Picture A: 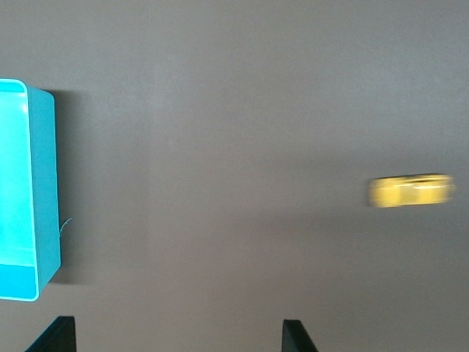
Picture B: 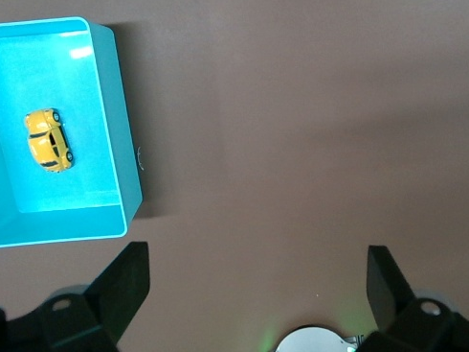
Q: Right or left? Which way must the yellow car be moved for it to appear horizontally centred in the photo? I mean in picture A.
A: Left.
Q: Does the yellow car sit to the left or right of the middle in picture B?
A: Left.
